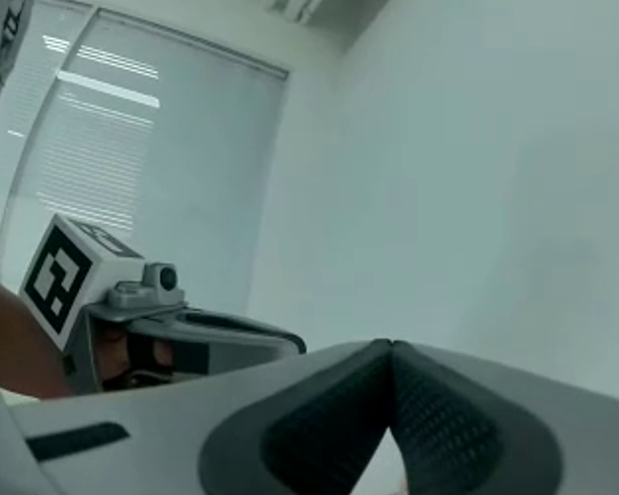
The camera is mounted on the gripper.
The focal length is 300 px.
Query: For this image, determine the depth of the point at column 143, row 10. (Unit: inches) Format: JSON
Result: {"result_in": 44.1}
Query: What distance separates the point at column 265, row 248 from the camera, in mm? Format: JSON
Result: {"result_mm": 1324}
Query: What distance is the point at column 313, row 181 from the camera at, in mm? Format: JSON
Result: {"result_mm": 1387}
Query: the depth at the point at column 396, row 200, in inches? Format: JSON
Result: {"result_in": 31.2}
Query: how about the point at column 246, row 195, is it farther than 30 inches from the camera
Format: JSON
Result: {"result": true}
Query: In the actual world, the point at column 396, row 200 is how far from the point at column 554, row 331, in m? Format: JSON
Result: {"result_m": 0.525}
